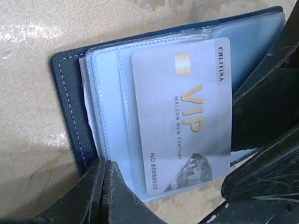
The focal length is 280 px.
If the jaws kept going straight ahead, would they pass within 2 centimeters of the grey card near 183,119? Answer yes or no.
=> no
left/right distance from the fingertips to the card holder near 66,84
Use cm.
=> 1.7 centimeters left
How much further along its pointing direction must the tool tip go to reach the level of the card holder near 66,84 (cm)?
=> 2.0 centimeters
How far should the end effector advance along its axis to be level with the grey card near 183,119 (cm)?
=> 2.0 centimeters
